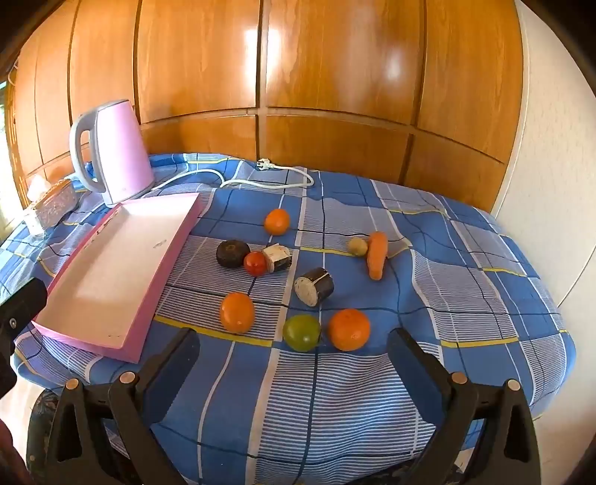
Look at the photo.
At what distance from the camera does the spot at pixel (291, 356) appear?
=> 18.9 cm
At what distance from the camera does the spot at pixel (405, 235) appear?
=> 35.7 cm
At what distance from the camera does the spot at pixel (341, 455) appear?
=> 12.0 cm
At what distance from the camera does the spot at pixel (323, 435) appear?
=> 12.7 cm
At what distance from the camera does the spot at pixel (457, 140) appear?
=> 43.7 cm
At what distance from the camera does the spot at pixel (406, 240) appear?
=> 32.5 cm
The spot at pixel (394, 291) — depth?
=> 24.7 cm
